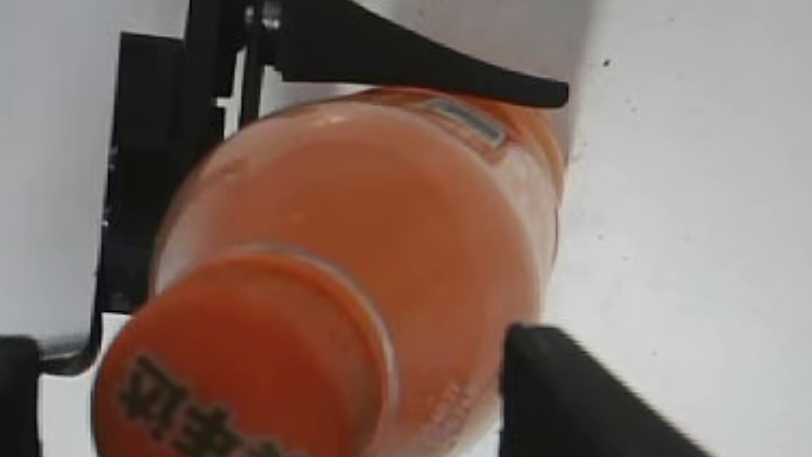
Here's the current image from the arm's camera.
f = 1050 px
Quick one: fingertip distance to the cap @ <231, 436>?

0.6 inches

